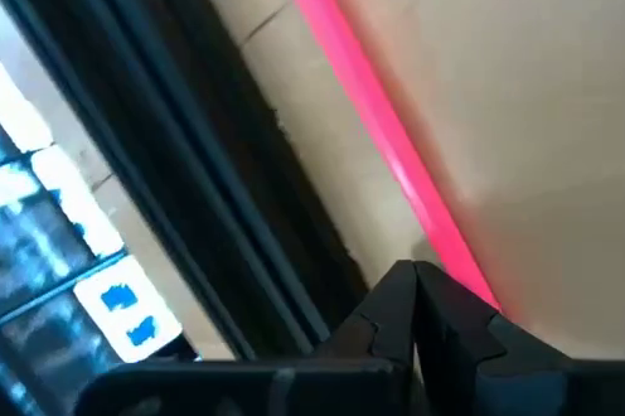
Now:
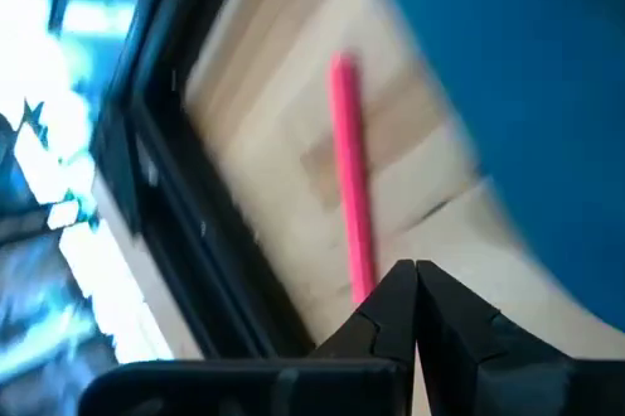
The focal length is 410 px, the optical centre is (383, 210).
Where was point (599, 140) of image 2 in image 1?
out of view
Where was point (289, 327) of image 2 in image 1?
[211, 67]
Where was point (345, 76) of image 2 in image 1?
out of view
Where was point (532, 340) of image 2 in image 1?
on the gripper
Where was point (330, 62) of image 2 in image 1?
out of view
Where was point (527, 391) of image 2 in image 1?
on the gripper
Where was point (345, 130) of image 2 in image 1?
out of view
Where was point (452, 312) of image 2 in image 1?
on the gripper
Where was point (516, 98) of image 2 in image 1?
out of view
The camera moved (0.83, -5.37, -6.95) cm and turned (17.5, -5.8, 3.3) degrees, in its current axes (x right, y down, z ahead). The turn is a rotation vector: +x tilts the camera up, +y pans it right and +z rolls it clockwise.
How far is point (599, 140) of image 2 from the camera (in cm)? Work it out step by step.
Same point in image 1: out of view, so can't triangulate
Depth by eye ~ 9.4 cm
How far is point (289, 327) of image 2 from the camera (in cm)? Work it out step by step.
Same point in image 1: (211, 67)
Lens distortion: small
Corrected for the turn = (211, 67) rotated by (-17.5, 5.8, -3.3) degrees = (262, 208)
Shift in y = 208 - 327 = -119 px
Pixels from centre = 208 - 210 = -2 px
Depth = (focal length * move down - pixels from centre * move ahead) / shift = (410 * (-5.37) - (-2) * (-6.95)) / (-119) = (-2201.7 - 13.9) / (-119) = -2215.6 / (-119) = 18.6 cm
